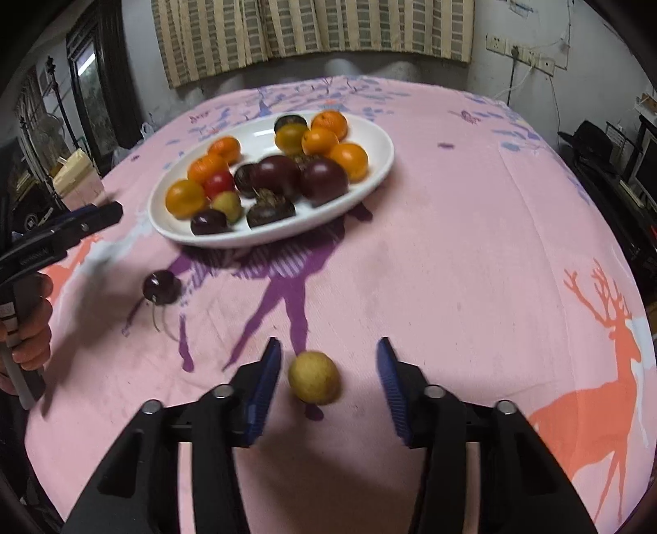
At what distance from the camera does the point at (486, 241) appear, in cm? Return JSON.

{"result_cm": 16.9}

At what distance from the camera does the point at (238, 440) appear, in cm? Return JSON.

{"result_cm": 6.4}

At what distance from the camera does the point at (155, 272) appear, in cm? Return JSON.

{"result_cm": 15.8}

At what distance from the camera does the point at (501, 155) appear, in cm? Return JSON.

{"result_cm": 24.5}

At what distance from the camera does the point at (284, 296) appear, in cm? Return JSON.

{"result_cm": 16.2}

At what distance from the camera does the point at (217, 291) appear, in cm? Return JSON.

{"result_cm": 17.0}

